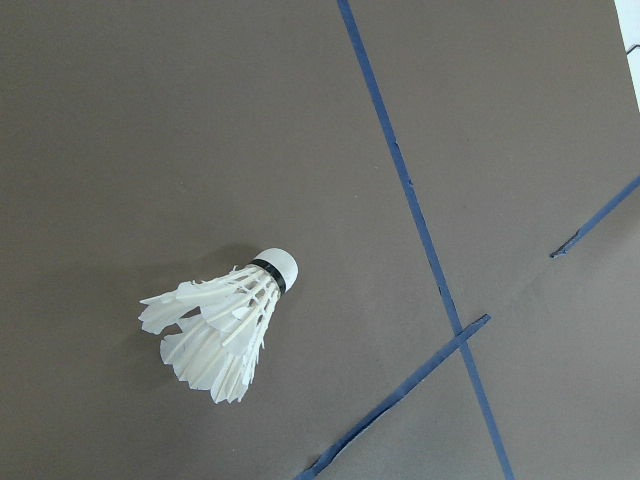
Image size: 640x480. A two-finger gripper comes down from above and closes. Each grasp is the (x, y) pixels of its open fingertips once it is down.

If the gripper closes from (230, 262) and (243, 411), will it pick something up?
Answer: Yes

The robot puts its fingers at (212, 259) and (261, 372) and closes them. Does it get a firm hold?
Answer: Yes

